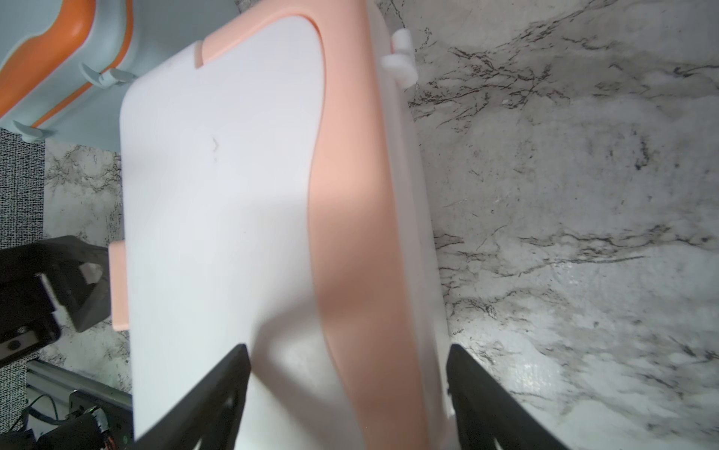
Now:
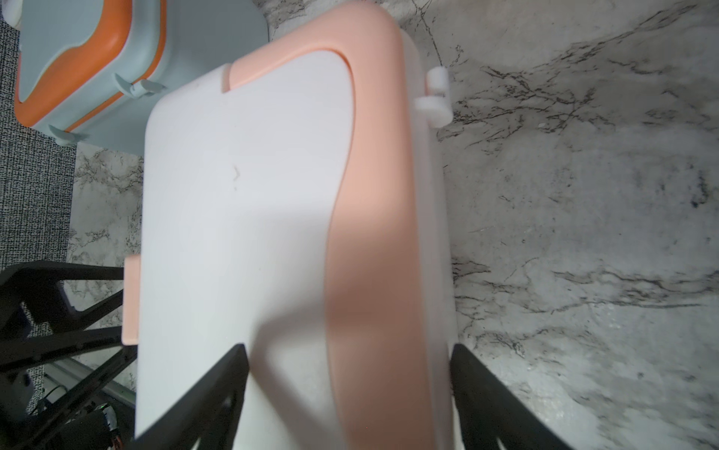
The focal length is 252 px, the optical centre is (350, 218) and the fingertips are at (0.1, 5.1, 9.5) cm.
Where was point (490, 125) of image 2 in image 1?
[459, 103]
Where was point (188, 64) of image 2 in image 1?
[159, 49]
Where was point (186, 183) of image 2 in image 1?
[164, 166]
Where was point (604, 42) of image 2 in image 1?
[558, 21]
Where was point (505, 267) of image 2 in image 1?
[476, 237]
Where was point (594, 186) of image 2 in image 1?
[553, 156]
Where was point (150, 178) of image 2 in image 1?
[128, 165]
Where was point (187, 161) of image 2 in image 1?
[163, 144]
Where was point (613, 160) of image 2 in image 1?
[569, 131]
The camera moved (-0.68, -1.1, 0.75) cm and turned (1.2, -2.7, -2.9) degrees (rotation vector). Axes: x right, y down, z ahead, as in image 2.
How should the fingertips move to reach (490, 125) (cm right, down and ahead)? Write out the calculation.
In image 1: (459, 103)
Lens distortion: small, but non-square pixels can throw off triangulation
Depth ≈ 20.5 cm
Right of the camera ≈ 11.5 cm
Down from the camera ≈ -7.1 cm
Offset = (right, down, depth) - fingertips = (11.5, -7.1, 20.5) - (0.1, 5.1, 9.5) = (11.4, -12.2, 11.0) cm
Is that point where the fingertips would close? no
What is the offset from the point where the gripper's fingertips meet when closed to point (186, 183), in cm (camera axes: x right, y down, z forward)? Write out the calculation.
In image 1: (164, 166)
Lens distortion: small, but non-square pixels can throw off triangulation
Depth ≈ 11.7 cm
Right of the camera = (x - centre x) × depth / focal length = (186 - 350) × 11.7 / 252 = -7.6 cm
Down from the camera = (y - centre y) × depth / focal length = (183 - 218) × 11.7 / 252 = -1.6 cm
Offset = (right, down, depth) - fingertips = (-7.6, -1.6, 11.7) - (0.1, 5.1, 9.5) = (-7.7, -6.7, 2.2) cm
Is that point where the fingertips would close? no
